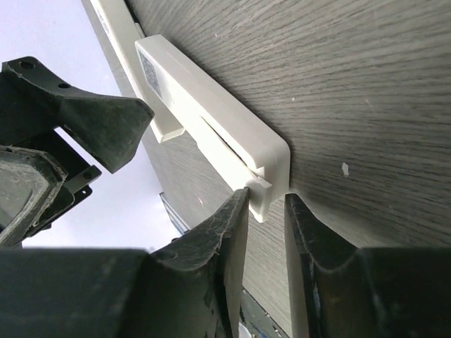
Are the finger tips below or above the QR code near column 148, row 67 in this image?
In the image, the finger tips are below the QR code near column 148, row 67.
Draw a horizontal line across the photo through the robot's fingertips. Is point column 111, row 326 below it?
Yes.
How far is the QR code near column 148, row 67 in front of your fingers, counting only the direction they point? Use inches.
Approx. 4.1 inches.
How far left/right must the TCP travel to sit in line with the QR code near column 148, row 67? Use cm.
It comes to 8.1 centimeters left.
